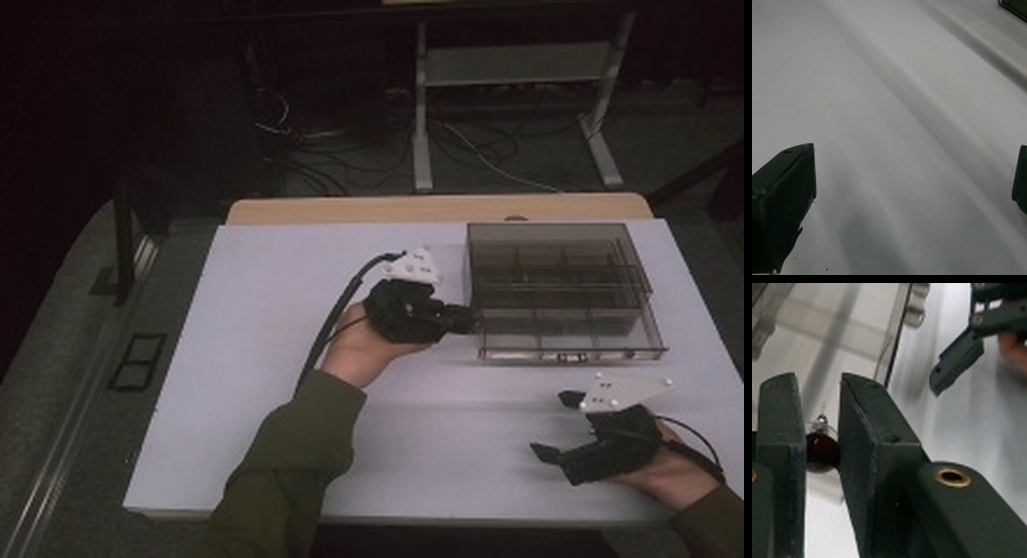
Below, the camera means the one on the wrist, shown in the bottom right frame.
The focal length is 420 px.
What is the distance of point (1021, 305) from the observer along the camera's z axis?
0.809 feet

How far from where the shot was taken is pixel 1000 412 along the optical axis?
0.994 ft

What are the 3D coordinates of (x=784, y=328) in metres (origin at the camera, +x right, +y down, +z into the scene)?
(-0.076, -0.066, 0.296)

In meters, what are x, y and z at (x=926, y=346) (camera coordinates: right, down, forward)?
(0.026, -0.055, 0.323)

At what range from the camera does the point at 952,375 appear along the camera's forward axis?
0.257 m

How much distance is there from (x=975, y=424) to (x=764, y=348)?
14.6 centimetres

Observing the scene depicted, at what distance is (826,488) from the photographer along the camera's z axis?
0.763 ft

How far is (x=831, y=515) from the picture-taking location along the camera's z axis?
22.5cm

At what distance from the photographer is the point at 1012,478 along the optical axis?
0.898 feet

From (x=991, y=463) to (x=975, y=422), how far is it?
3.0 centimetres

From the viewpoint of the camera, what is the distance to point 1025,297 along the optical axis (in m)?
0.253

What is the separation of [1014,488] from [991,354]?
0.361 feet

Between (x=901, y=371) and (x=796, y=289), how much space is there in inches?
4.31

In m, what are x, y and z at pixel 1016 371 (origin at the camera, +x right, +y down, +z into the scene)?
(0.087, -0.036, 0.332)

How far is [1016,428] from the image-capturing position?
29.9cm

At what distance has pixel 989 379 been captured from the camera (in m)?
0.320
